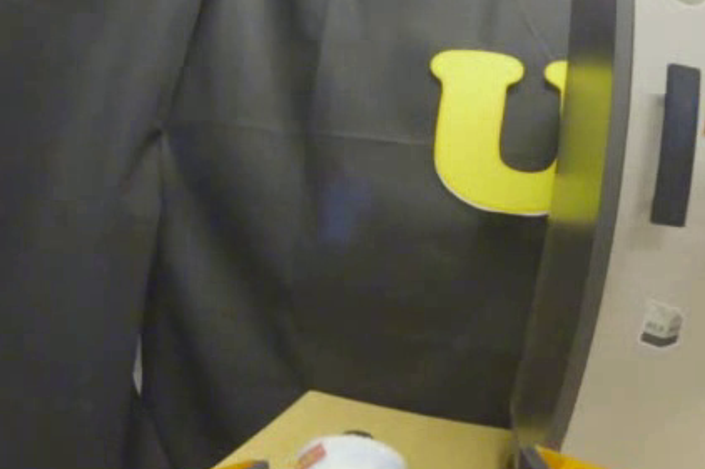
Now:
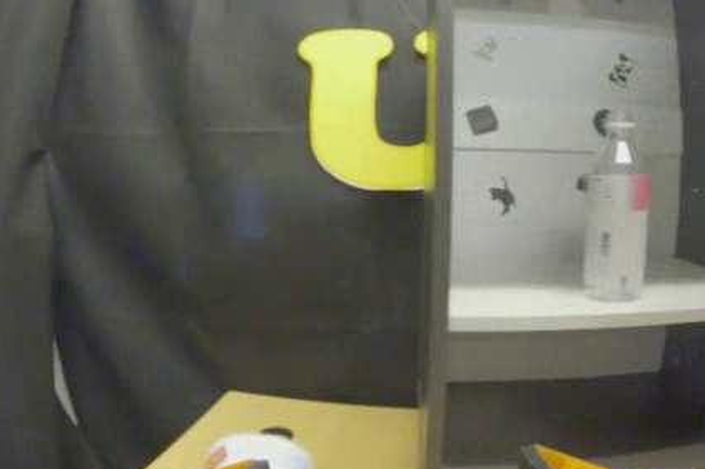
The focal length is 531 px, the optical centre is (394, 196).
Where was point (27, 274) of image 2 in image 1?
[126, 254]
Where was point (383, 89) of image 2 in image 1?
[510, 113]
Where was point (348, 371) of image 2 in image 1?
[434, 381]
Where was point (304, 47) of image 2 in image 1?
[436, 63]
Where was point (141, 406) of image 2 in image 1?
[218, 398]
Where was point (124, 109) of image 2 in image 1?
[248, 102]
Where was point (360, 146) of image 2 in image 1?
[481, 166]
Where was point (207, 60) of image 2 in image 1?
[339, 65]
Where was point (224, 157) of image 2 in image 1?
[346, 162]
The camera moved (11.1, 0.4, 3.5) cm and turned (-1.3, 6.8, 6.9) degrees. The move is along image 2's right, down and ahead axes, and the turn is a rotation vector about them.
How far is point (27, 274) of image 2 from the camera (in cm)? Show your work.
Match in image 1: (126, 254)
Lens distortion: too large to triangulate
Depth by eye ~ 95.3 cm
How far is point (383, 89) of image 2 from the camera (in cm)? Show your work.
Match in image 1: (510, 113)
Lens distortion: too large to triangulate
Depth by eye ~ 105.9 cm
